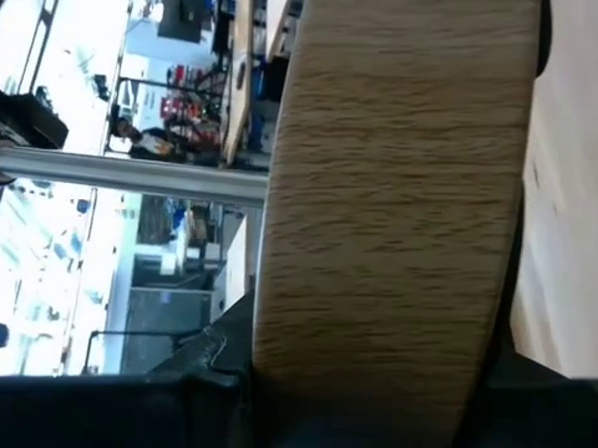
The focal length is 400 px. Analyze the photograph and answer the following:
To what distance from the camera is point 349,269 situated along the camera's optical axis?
0.06 meters

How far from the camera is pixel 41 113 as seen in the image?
208 mm

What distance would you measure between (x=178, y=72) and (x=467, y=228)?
4131 mm

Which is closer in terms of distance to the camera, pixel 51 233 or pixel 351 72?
pixel 351 72

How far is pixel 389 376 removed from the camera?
63 mm

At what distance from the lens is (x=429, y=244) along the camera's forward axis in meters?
0.06

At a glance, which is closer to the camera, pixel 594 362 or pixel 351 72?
pixel 351 72

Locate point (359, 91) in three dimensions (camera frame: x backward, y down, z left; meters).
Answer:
(-0.065, -0.021, -0.010)

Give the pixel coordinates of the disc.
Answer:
(394,187)

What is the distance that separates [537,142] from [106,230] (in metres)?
4.18

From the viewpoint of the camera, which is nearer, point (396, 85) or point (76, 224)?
point (396, 85)

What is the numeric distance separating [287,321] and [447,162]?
0.04 meters

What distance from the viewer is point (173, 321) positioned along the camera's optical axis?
3.75 meters

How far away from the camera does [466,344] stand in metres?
0.06

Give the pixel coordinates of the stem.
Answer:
(131, 174)

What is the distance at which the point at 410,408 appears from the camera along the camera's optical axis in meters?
0.06

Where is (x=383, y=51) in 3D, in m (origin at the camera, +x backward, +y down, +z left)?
(-0.066, -0.028, -0.014)

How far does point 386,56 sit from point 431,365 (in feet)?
0.16

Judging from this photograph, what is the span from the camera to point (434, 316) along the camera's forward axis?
6.2 centimetres
